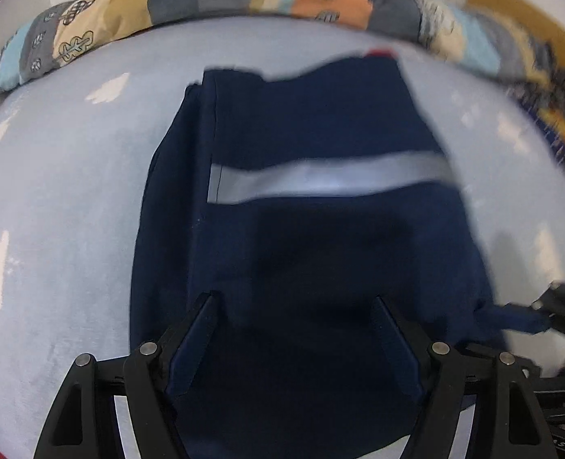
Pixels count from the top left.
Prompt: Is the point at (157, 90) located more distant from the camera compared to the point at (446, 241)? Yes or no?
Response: yes

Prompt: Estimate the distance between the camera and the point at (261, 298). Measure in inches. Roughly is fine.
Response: 6in

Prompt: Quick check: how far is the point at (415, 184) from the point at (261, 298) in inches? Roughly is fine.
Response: 6in

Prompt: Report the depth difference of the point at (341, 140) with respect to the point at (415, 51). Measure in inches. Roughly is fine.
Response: -9in

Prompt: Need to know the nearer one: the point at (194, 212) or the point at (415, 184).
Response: the point at (194, 212)

